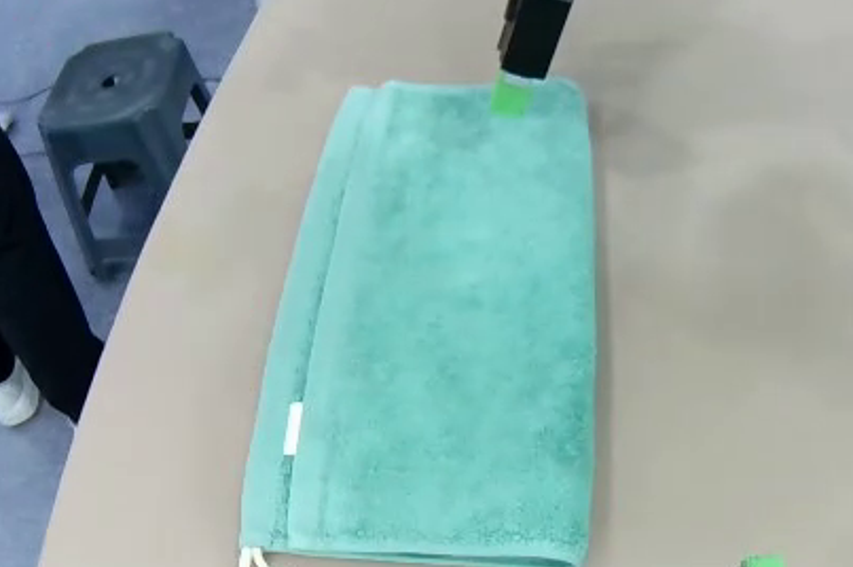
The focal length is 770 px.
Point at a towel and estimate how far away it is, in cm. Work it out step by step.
Pixel: (447, 328)
Edges: (277, 308), (596, 329)
Apparent size = sqrt((596 - 277)^2 + (329 - 308)^2) = 320 px
True size: about 18.9 cm
Depth = focal length * true size / apparent size = 770 * 18.9 / 320 = 45.5 cm
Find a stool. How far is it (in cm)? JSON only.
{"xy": [130, 87], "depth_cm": 120.1}
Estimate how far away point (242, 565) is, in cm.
36.8
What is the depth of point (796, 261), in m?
0.482
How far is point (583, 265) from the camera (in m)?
0.466
